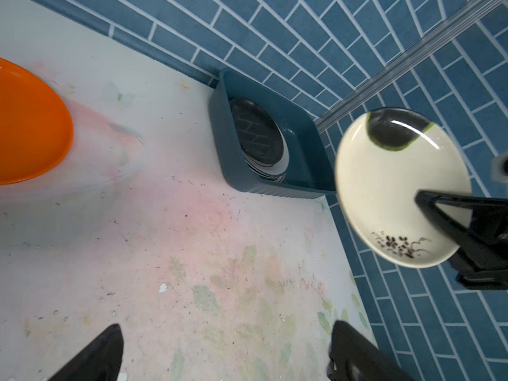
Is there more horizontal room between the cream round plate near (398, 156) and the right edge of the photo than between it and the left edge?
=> no
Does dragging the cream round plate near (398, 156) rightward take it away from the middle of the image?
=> yes
